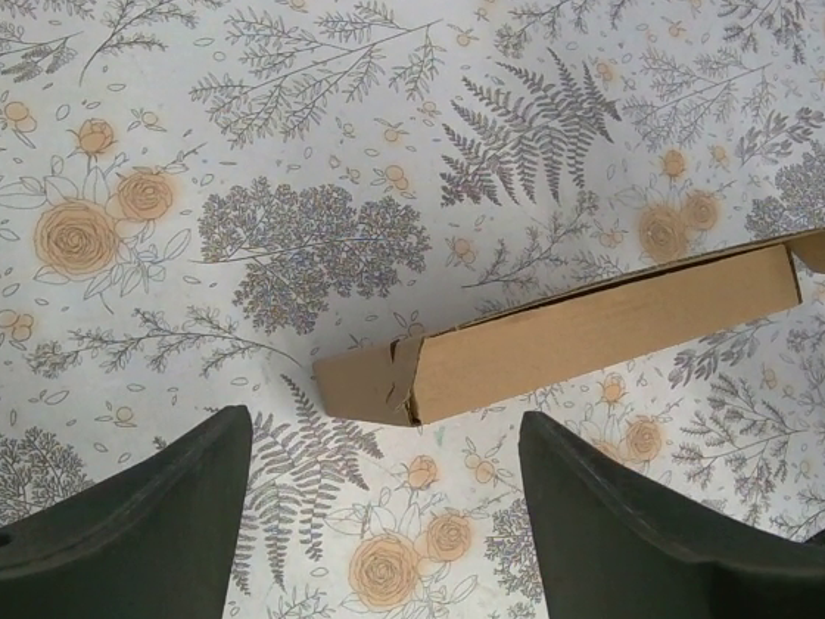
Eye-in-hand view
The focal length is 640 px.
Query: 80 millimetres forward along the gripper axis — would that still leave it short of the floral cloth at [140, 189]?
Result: Yes
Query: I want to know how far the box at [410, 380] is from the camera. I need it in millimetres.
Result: 204
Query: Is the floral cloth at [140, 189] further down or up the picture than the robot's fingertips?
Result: Up
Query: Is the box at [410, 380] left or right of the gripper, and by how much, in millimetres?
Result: 6 to the right
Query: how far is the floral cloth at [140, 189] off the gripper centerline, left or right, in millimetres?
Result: 135 to the left
